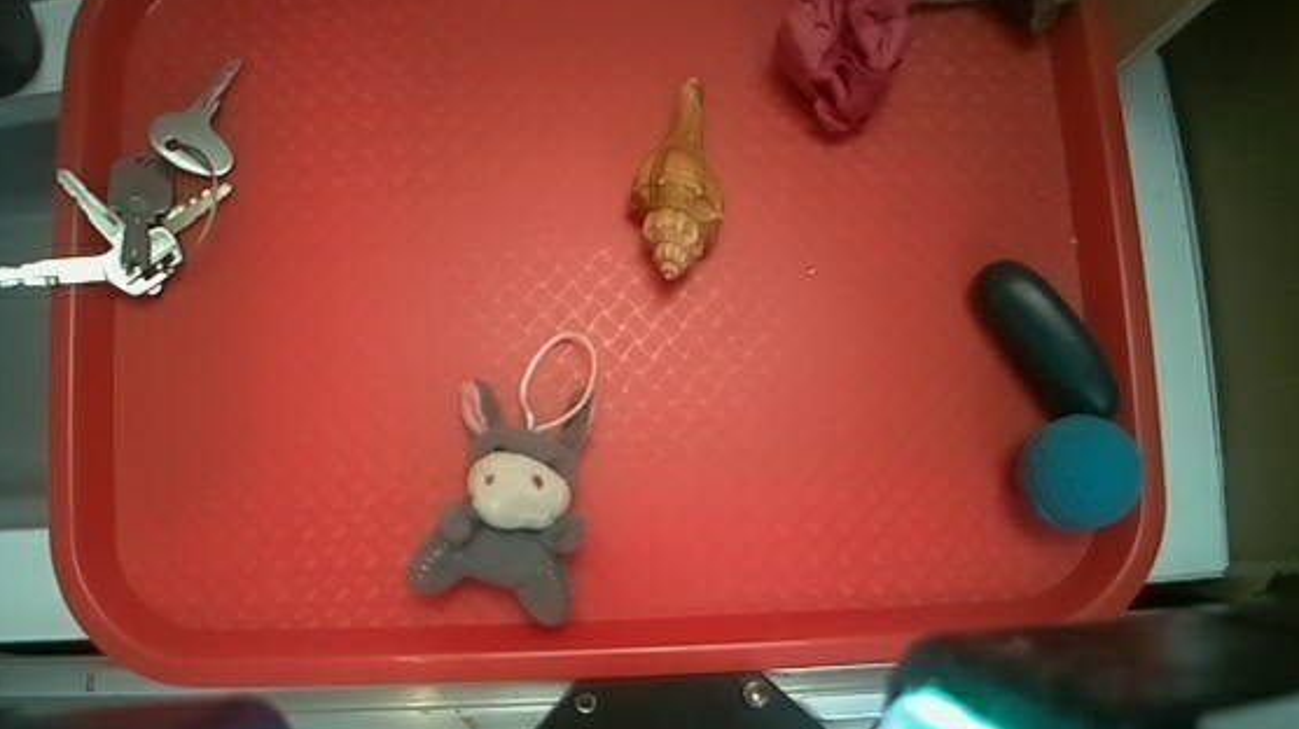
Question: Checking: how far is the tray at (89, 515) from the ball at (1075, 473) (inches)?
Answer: 13.8 inches

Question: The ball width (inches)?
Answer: 1.6 inches

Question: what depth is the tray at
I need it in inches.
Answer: 10.6 inches

